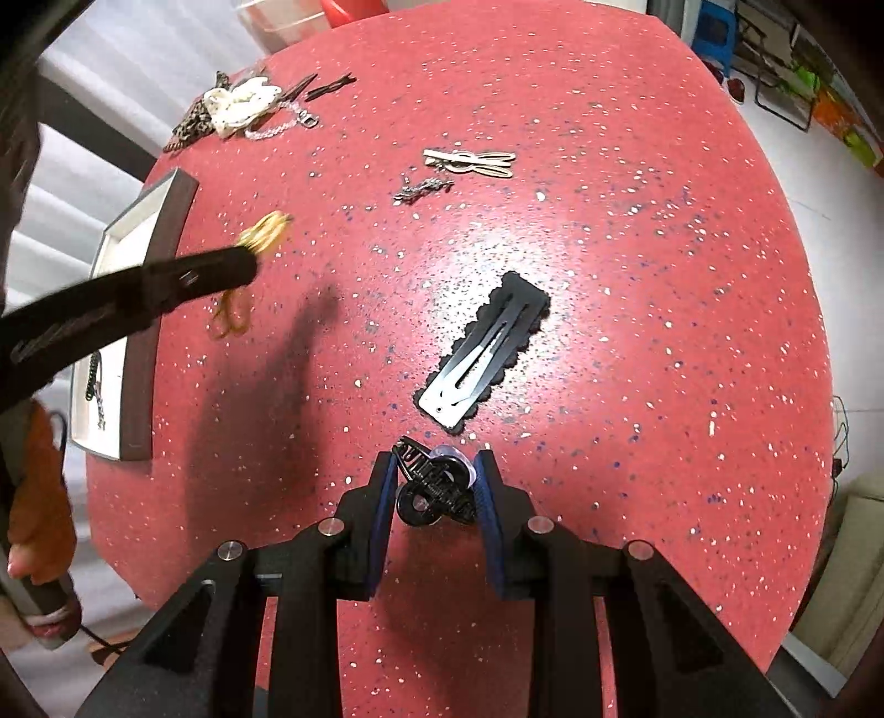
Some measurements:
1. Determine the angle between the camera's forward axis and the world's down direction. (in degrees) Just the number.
16
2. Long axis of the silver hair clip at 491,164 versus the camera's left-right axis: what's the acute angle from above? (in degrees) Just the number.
11
